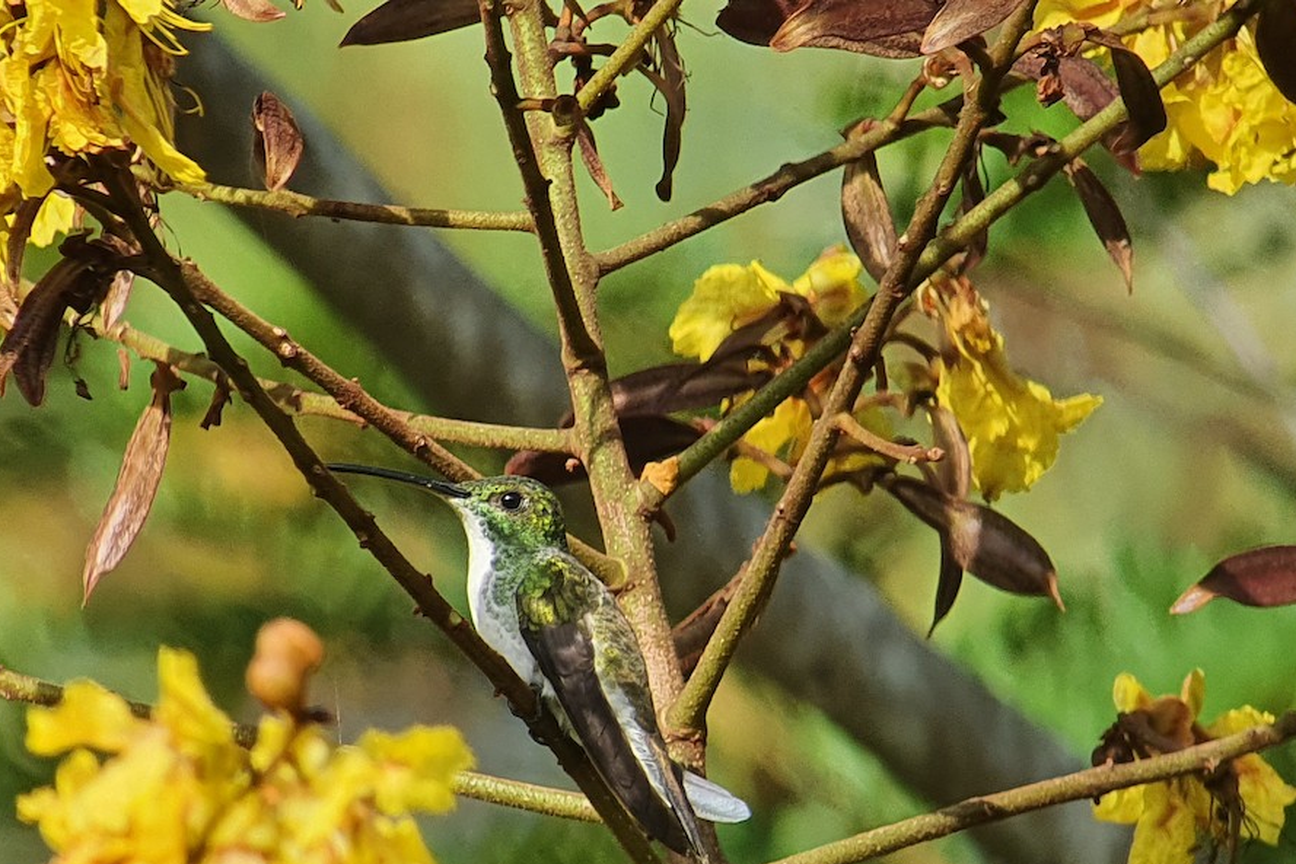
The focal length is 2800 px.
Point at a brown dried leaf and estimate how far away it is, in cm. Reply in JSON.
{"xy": [133, 482], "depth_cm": 45.4}
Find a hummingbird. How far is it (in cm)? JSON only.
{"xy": [572, 649], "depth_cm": 50.9}
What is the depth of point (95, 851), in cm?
31.5
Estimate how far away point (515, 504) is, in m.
0.561
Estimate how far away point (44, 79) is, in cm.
39.4
